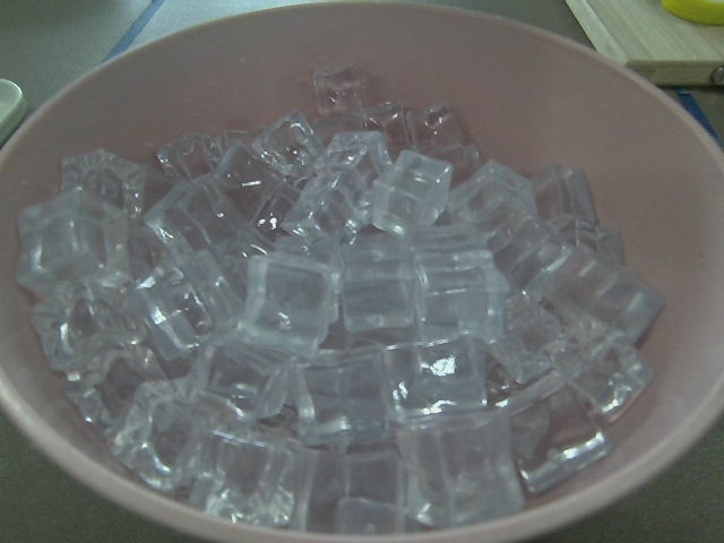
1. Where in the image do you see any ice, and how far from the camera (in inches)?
[292, 296], 6 inches
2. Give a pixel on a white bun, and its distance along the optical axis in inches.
Can't see any white bun
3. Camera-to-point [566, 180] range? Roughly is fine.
Roughly 8 inches
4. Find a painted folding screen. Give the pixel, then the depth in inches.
No painted folding screen in this image
